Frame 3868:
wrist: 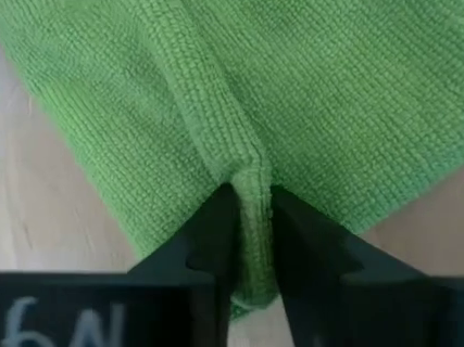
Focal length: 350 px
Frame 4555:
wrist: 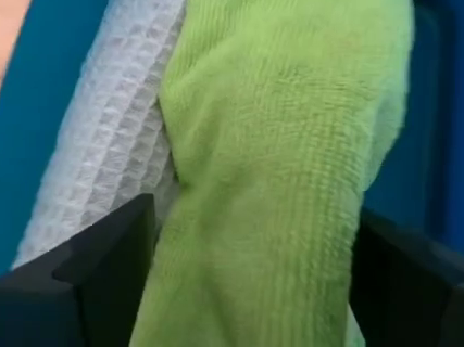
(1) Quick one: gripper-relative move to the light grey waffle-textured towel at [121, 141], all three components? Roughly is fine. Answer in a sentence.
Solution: The displacement from the fingertips to the light grey waffle-textured towel at [121, 141] in the end-effector frame is 39 mm left, 20 mm up and 9 mm forward.
